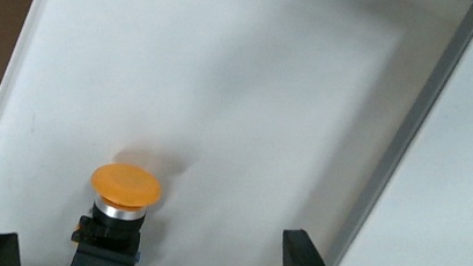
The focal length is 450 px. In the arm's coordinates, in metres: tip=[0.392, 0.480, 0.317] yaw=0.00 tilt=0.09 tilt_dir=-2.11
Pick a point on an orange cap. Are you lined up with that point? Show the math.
Orange cap: pixel (123, 184)
Spot straight below the gripper: (168, 145)
Offset right in the picture ≈ -0.023 m
Offset up in the picture ≈ -0.013 m
Picture right, in the arm's axes = (cos(yaw), sin(yaw)) = (cos(0.00), sin(0.00)) = (1.000, 0.000)
Picture up, in the arm's axes = (-sin(yaw), cos(yaw)) = (0.000, 1.000)
Move = offset right × picture right + offset up × picture up = -0.023 × (1.000, 0.000) + (-0.013) × (0.000, 1.000) = (-0.023, -0.013) m
Target = tip + move = (0.392, 0.480) + (-0.023, -0.013) = (0.369, 0.467) m
Distance to move = √((-0.023)² + (-0.013)²) = 0.026 m
Lined up (within 0.02 m)? 0.026 ≥ 0.02, so no
